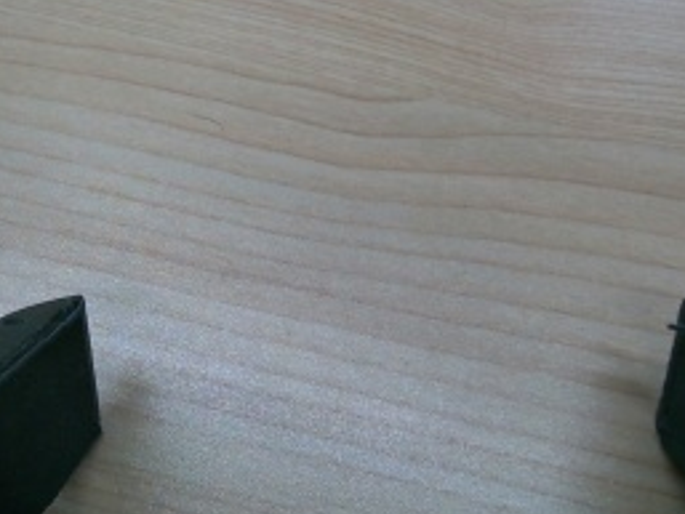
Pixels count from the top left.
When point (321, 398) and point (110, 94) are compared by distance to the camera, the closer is point (321, 398).
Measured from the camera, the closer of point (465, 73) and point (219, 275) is point (219, 275).
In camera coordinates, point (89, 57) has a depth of 13.4 cm.
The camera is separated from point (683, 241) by 11.4 cm.
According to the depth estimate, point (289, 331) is 10.3 cm from the camera.
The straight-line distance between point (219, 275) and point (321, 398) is 3.0 cm.
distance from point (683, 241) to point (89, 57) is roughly 13.4 cm
